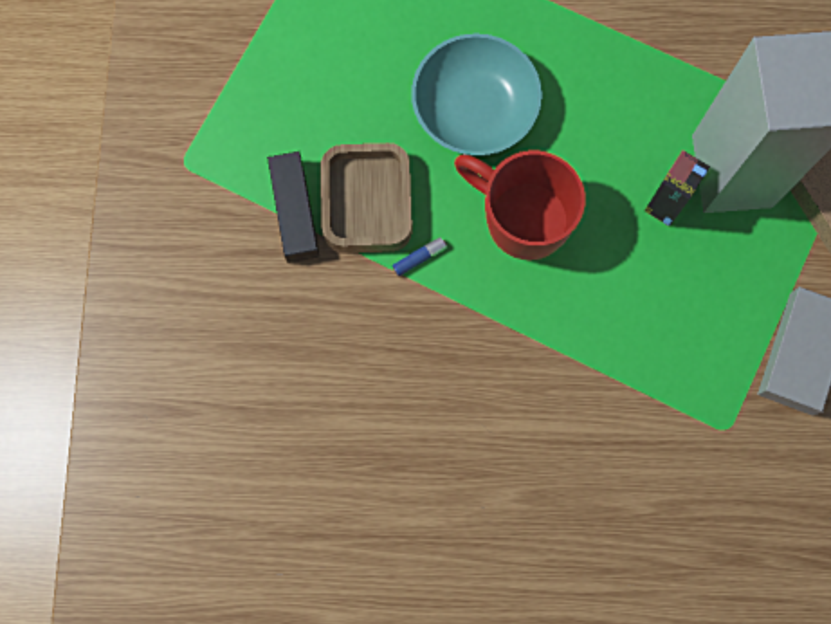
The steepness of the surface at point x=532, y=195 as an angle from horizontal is 1 deg.
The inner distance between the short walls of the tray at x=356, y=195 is 6.9 cm.
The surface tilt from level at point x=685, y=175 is 0 deg.
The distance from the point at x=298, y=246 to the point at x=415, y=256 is 9.0 cm.
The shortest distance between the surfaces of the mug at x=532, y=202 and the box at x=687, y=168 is 5.5 cm.
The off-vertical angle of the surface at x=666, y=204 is 0 deg.
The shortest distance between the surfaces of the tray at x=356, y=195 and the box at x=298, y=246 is 0.6 cm.
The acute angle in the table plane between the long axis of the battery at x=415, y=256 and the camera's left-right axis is 31 deg.
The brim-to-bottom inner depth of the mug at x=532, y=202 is 5.8 cm.
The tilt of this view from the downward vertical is 12 deg.
